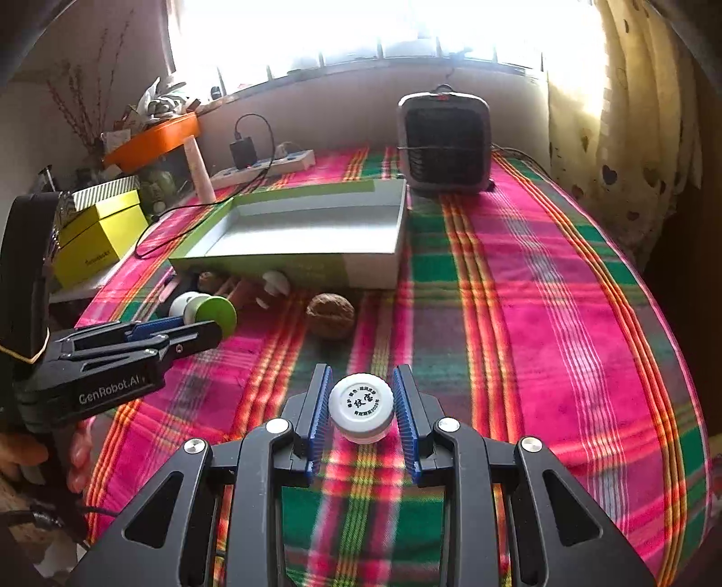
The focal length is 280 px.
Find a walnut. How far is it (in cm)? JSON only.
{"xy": [329, 312], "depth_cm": 17.8}
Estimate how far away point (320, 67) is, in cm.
48.0
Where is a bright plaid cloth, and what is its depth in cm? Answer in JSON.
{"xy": [515, 312], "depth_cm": 18.1}
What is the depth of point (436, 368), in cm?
16.2
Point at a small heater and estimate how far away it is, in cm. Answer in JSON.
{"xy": [445, 129], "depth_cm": 26.9}
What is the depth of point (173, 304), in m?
0.183
